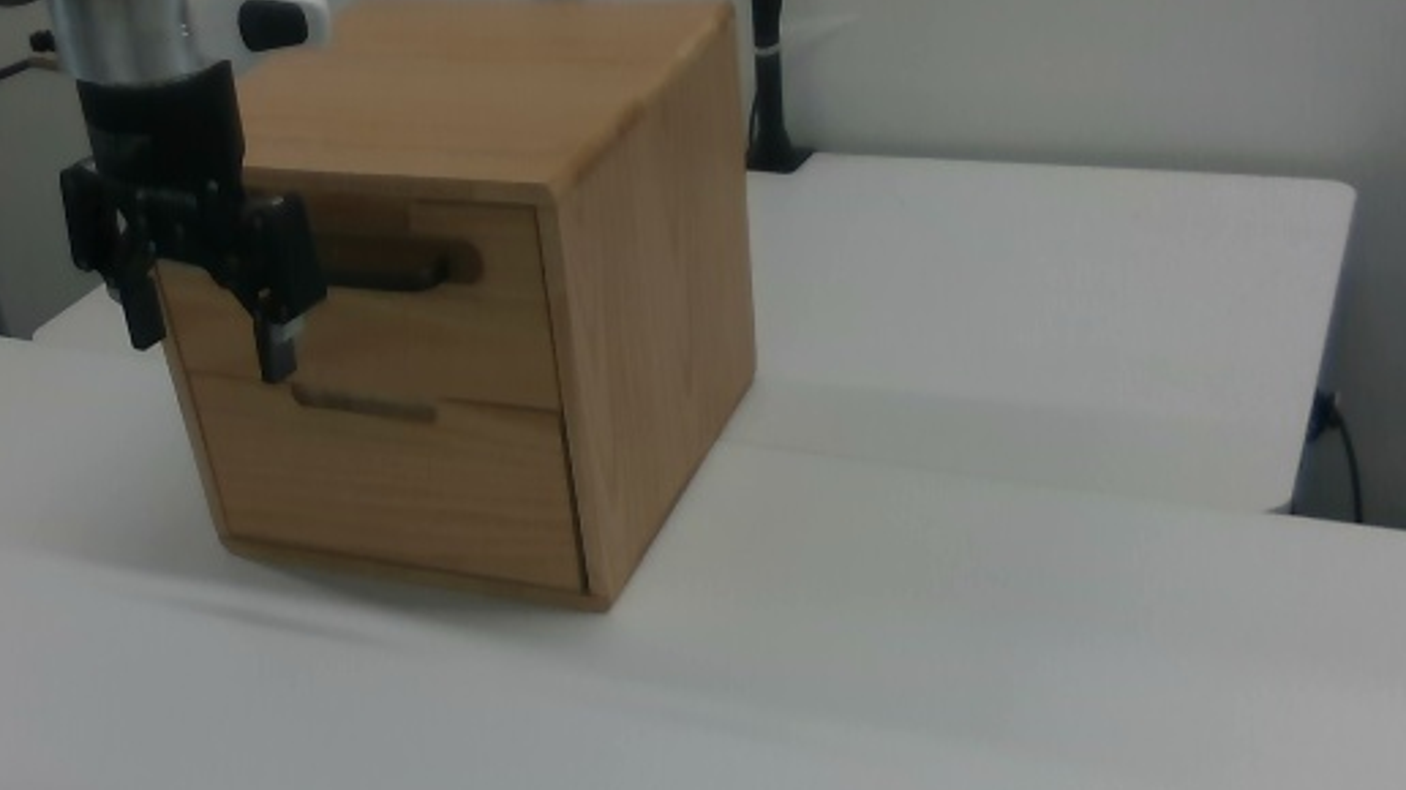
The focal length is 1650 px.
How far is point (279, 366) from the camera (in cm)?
86.2
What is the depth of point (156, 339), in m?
0.917
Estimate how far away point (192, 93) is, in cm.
78.4
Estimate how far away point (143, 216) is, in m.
0.837
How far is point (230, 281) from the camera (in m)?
0.833
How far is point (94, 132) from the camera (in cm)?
79.9
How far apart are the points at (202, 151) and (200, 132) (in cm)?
1.0
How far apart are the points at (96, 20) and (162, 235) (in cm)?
12.8
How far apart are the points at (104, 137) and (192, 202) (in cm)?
5.3
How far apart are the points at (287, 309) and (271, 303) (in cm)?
1.7
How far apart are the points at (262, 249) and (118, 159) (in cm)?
8.0
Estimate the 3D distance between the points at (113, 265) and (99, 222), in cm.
2.4
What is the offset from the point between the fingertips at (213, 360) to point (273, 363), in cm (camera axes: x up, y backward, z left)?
-0.4, 3.5, -3.8
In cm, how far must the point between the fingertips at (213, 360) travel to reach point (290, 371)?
5.5
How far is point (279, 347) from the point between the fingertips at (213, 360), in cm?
6.0
